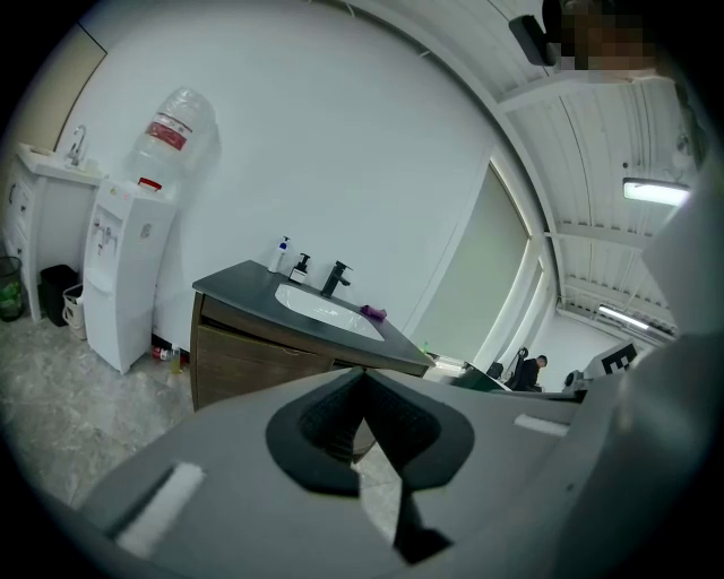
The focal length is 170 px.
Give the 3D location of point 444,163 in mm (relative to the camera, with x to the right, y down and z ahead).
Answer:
(538, -813, 904)

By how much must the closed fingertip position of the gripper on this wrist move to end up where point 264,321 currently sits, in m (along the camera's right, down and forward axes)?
(-0.235, 0.027, 0.251)

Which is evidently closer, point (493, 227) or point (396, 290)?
point (396, 290)

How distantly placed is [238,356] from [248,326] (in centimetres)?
9.5

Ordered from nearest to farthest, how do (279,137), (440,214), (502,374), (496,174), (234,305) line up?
(234,305) → (279,137) → (440,214) → (496,174) → (502,374)

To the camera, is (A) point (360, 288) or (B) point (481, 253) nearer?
(A) point (360, 288)

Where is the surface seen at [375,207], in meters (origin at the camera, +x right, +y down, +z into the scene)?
(0.069, -0.417, 0.836)

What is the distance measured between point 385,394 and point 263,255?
81.6 centimetres

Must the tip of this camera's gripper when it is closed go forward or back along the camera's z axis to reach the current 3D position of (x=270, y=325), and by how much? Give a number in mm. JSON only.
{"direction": "forward", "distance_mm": 258}

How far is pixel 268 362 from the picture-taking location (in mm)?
390

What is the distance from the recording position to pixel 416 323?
3.716ft

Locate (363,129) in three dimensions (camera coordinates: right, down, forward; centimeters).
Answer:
(1.0, -83.2, 70.3)

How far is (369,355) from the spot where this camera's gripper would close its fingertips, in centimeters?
40.8

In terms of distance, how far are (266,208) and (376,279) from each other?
0.66 m

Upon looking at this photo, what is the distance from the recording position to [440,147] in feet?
2.85

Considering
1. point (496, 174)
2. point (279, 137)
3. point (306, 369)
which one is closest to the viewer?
point (306, 369)

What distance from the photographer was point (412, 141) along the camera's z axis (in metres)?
0.80

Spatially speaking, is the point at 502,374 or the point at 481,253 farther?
the point at 502,374

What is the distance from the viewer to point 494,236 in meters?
1.47

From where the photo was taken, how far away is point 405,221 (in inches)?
35.90

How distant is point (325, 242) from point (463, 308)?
1.44 m

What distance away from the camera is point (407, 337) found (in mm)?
1137

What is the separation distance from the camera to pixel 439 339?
150.8 centimetres

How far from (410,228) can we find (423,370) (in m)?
0.74

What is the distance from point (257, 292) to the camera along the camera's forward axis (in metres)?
0.45

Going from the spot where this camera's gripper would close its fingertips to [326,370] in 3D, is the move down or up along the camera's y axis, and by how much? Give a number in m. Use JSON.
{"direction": "down", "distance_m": 0.189}

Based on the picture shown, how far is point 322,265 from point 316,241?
0.395ft
